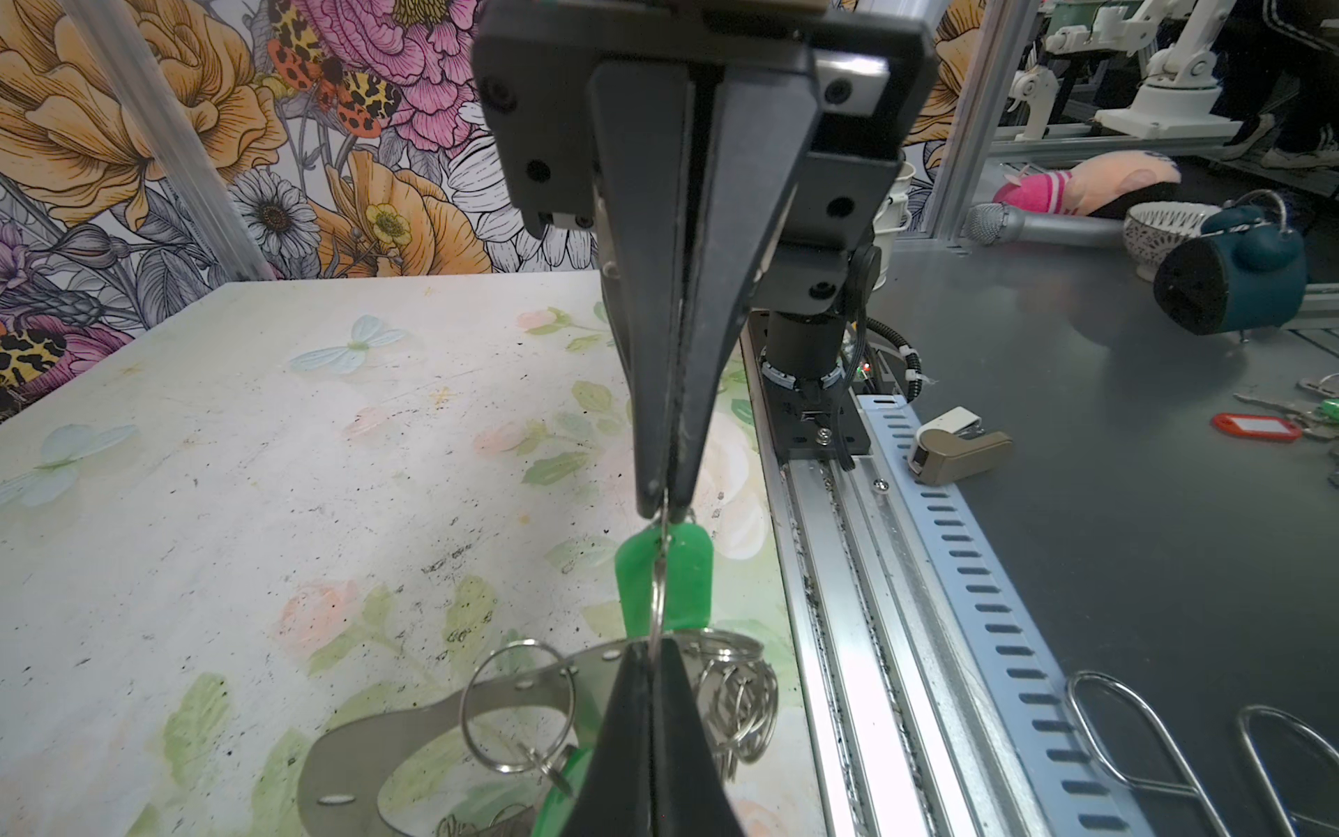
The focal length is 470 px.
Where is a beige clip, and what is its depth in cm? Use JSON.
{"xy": [950, 457], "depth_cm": 31.8}
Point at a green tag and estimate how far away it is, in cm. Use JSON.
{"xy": [694, 608], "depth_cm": 11.4}
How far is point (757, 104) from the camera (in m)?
0.095
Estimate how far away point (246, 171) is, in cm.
67.0
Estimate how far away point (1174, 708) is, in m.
0.228
